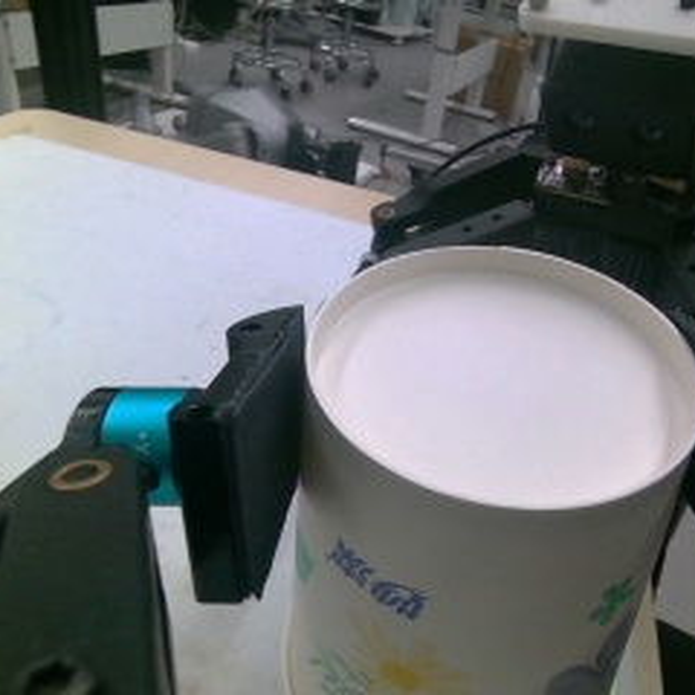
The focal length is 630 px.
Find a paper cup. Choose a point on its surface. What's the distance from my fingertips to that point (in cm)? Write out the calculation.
Where the fingertips would meet: at (479, 388), depth ≈ 11.4 cm
Paper cup: at (508, 401), depth ≈ 8.9 cm
Ahead = object depth − fingertip depth = 8.9 − 11.4 = -2.5 cm
Right of the fingertips ≈ 0.2 cm
Down from the fingertips ≈ 0.0 cm
Total distance = √(ahead² + right² + down²) = √((-2.5)² + 0.2² + 0.0²) = 2.5 cm
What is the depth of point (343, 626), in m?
0.092
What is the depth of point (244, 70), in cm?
306.9
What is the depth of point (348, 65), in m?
3.629
